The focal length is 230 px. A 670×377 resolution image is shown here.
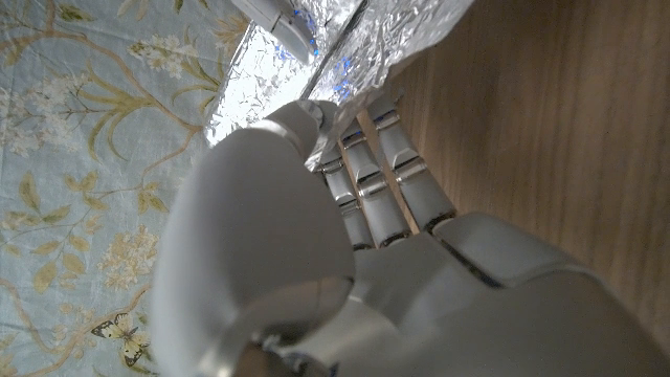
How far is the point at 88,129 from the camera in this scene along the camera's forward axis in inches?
14.75

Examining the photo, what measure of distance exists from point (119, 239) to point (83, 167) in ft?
0.386

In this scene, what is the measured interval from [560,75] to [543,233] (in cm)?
9.3

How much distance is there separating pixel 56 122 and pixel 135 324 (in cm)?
31.9

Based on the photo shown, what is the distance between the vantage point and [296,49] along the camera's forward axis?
0.453 ft

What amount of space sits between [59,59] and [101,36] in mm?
68

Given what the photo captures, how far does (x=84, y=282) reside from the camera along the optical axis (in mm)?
364

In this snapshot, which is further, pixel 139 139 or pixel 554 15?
pixel 139 139

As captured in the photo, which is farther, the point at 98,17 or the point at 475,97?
the point at 98,17

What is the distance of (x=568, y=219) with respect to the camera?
5.49 inches

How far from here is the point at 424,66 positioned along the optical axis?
0.259m

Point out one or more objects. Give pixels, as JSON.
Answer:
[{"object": "foil", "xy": [345, 47]}]

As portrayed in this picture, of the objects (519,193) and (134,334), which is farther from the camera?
(134,334)

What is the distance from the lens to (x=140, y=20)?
41.6cm

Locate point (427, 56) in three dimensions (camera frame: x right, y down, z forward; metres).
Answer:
(0.108, -0.140, 0.256)

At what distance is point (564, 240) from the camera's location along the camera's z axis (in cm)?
14.1

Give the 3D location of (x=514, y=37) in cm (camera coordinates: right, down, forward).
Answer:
(13.9, -10.8, 17.5)

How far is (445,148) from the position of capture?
22.5 centimetres
